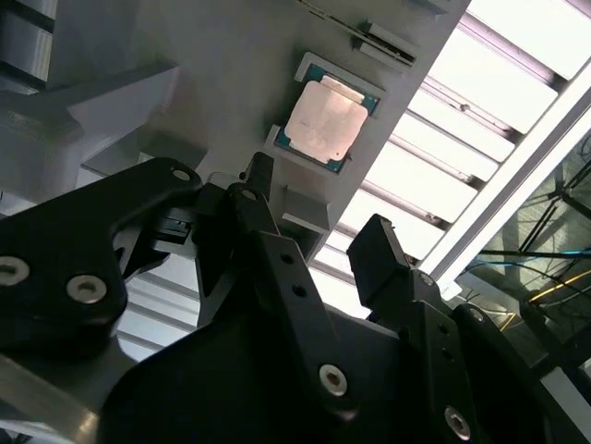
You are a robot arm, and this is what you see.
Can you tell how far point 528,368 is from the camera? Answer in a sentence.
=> From the viewpoint of this photo, point 528,368 is 9.5 cm away.
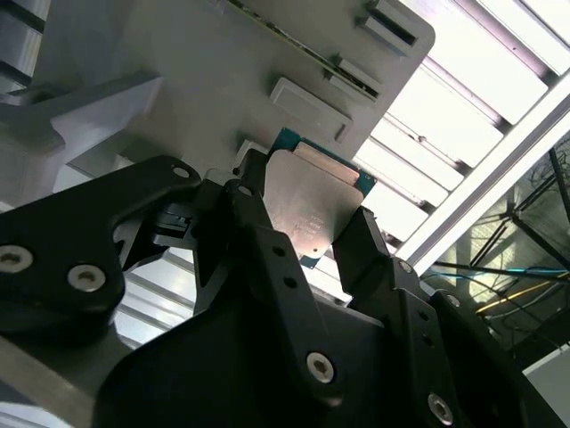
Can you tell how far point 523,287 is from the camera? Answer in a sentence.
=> From the viewpoint of this photo, point 523,287 is 136.0 cm away.
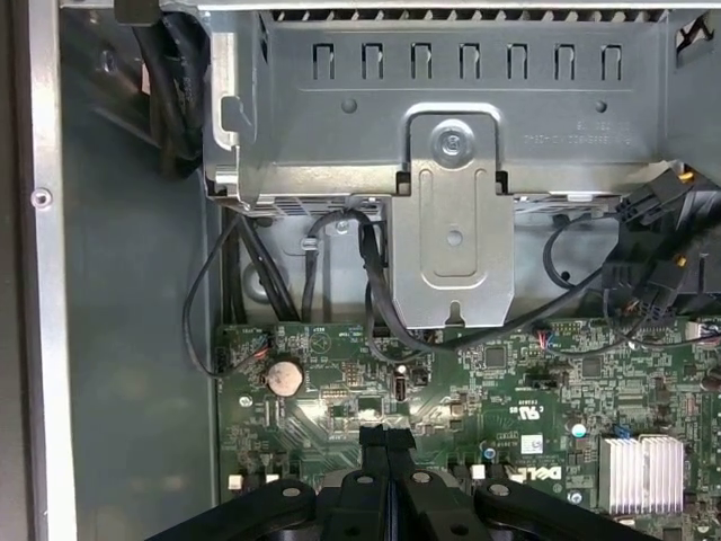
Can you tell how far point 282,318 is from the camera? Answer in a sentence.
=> From the viewpoint of this photo, point 282,318 is 26.9 cm away.
